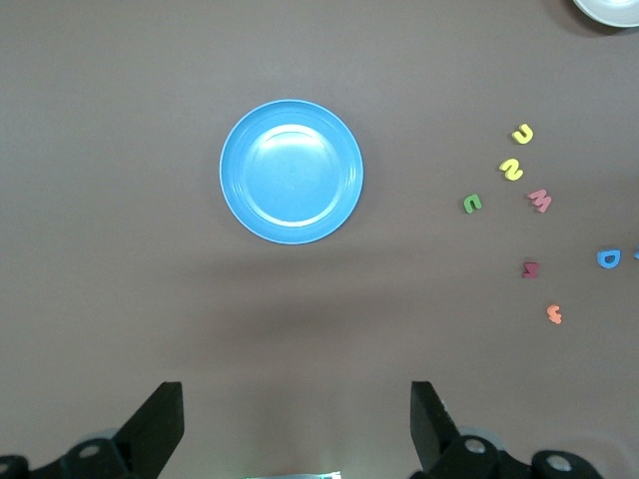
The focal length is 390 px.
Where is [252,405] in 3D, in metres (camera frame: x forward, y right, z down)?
(0.623, -0.114, 0.262)

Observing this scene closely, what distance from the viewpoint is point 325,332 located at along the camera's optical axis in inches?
23.84

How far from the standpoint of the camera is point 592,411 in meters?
0.660

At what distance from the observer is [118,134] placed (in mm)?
532

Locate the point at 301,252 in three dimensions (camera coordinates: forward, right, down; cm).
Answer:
(57.9, -3.2, 1.3)

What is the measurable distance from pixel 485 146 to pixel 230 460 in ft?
2.116

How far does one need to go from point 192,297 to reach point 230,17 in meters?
0.397

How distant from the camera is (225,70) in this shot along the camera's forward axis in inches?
20.59

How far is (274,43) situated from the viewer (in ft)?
1.705

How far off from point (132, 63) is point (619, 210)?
743 mm

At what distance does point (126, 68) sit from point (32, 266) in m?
0.318

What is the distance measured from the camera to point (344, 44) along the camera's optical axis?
1.721 ft

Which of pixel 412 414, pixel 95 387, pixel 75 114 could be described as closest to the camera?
pixel 412 414

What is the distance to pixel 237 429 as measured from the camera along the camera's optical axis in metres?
0.631

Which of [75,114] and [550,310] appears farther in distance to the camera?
[550,310]

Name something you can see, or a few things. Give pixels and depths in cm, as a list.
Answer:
- empty blue plate (293,171): 54.8 cm

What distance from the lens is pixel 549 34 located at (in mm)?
536
